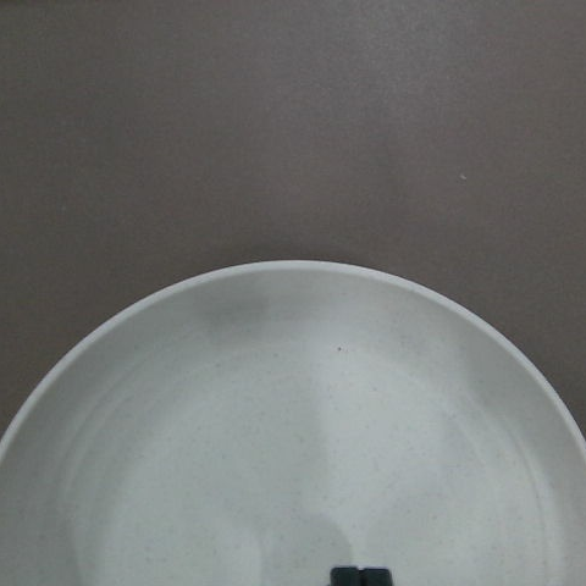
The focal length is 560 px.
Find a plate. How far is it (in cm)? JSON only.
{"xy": [276, 424], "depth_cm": 19.6}
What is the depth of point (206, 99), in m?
0.211
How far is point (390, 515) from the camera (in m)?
0.196
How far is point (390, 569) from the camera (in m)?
0.194
